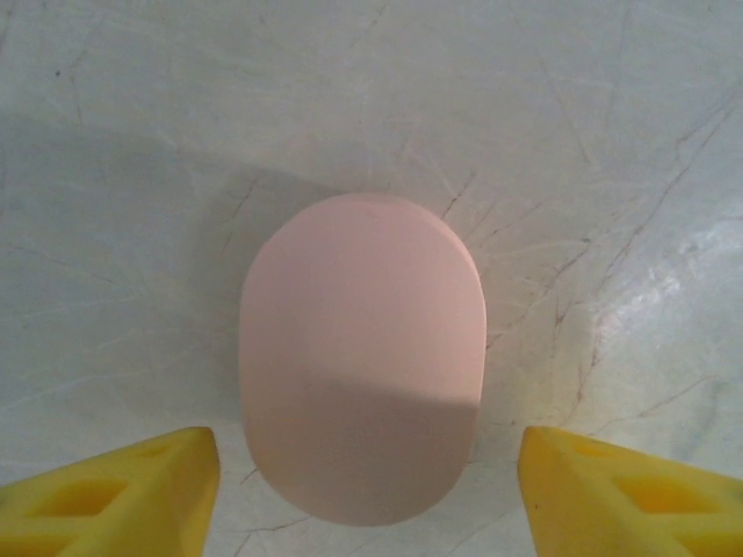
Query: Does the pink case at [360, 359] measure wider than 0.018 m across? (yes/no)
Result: yes
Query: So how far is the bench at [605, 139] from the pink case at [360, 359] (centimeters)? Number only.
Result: 6.1
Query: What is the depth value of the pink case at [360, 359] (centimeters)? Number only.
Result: 7.1
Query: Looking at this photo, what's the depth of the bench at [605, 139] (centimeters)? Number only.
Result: 8.4
